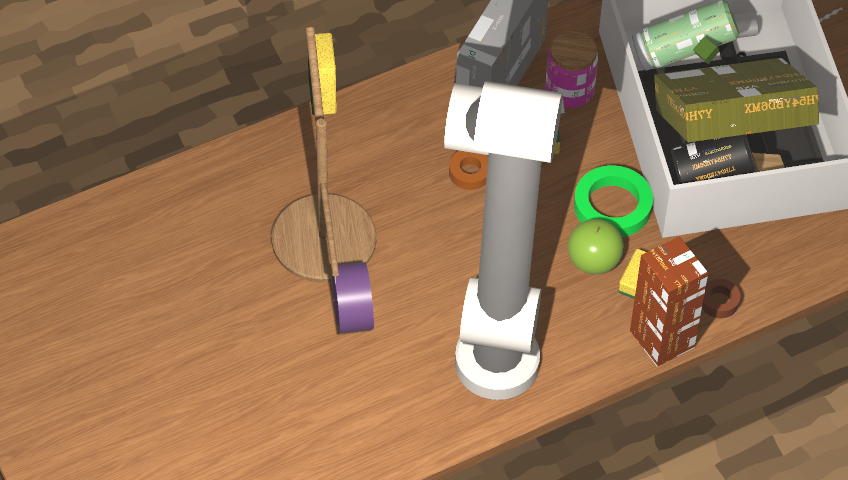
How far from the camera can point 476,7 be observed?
5.294 metres

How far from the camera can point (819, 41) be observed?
3.948 meters

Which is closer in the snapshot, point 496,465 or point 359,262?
point 359,262

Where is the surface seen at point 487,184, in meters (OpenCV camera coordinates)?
(0.083, -0.072, 3.418)

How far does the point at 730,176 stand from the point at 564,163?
0.281 meters

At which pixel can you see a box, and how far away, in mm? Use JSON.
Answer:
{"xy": [736, 99], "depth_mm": 3782}

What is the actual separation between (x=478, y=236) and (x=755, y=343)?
1127mm

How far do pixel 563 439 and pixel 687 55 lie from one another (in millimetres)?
975

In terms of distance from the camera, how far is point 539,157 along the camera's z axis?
3.320 m

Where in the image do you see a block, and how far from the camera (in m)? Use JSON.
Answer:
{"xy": [706, 50], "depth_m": 3.944}

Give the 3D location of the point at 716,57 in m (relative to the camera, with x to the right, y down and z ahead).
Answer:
(0.453, -0.282, 4.065)

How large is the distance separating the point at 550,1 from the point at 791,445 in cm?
111.1

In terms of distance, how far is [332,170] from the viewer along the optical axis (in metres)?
3.932

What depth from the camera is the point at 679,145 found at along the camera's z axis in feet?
12.642

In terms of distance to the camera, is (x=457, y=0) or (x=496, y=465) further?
(x=457, y=0)

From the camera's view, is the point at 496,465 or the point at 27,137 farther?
the point at 27,137

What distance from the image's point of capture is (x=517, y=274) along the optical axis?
351.8cm

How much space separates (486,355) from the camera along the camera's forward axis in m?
3.662

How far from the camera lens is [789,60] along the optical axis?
160.01 inches
